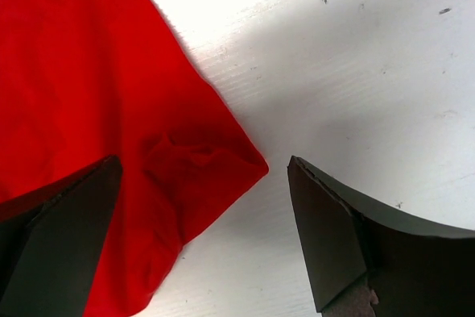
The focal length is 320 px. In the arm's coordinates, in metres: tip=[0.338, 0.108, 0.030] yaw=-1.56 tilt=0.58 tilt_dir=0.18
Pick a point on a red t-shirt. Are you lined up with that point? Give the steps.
Red t-shirt: at (76, 76)
Spot straight below the gripper: (208, 152)
Gap right in the picture ≈ -0.067 m
Gap up in the picture ≈ 0.038 m
Picture right, in the arm's axes = (cos(yaw), sin(yaw)) = (cos(-1.56), sin(-1.56)) = (0.011, -1.000)
Picture up, in the arm's axes = (-sin(yaw), cos(yaw)) = (1.000, 0.011)
Move = gap right · picture right + gap up · picture up = -0.067 · (0.011, -1.000) + 0.038 · (1.000, 0.011) = (0.037, 0.067) m
Target = tip + move = (0.338, 0.108) + (0.037, 0.067) = (0.375, 0.175) m
Length of the move = √(0.037² + 0.067²) = 0.077 m
Lined up (within 0.02 m)? 0.077 ≥ 0.02, so no
